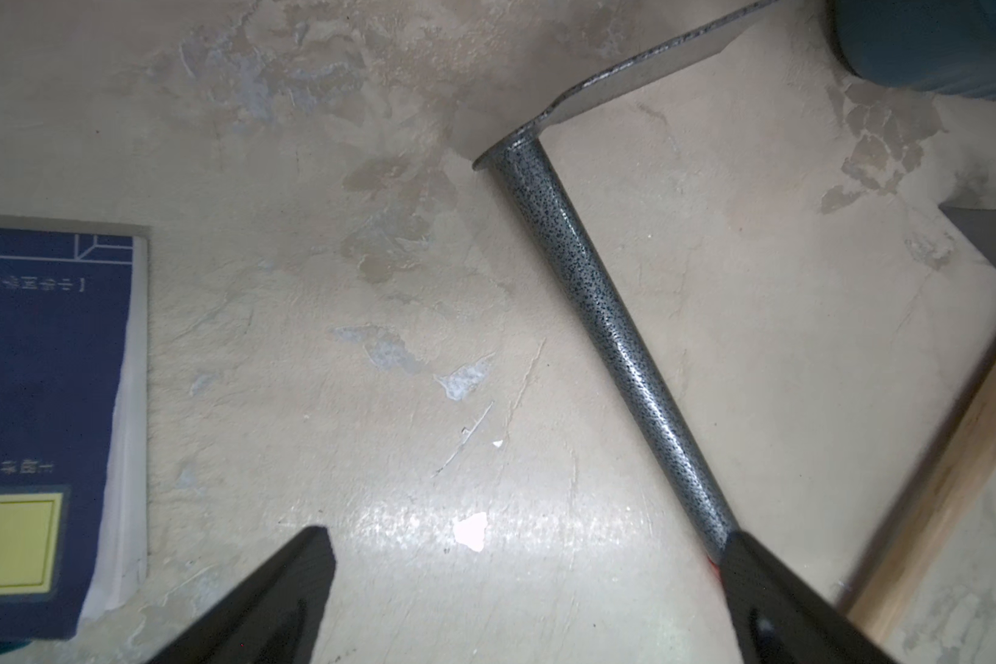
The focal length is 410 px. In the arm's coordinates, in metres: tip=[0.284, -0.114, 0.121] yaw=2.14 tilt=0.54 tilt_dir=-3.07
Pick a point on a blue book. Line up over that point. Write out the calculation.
Blue book: at (56, 289)
Going straight down, the gripper lands at: (473, 432)
Offset right in the picture ~ -0.149 m
Offset up in the picture ~ 0.061 m
Picture right, in the arm's axes = (cos(yaw), sin(yaw)) = (cos(2.14), sin(2.14)) = (-0.539, 0.842)
Picture up, in the arm's axes = (-sin(yaw), cos(yaw)) = (-0.842, -0.539)
Move = offset right * picture right + offset up * picture up = -0.149 * (-0.539, 0.842) + 0.061 * (-0.842, -0.539) = (0.029, -0.158) m
Goal = tip + move = (0.284, -0.114) + (0.029, -0.158) = (0.313, -0.272) m
Distance to move = sqrt(0.029**2 + (-0.158)**2) = 0.161 m
Lined up to begin with (within 0.02 m)? 0.161 >= 0.02, so no
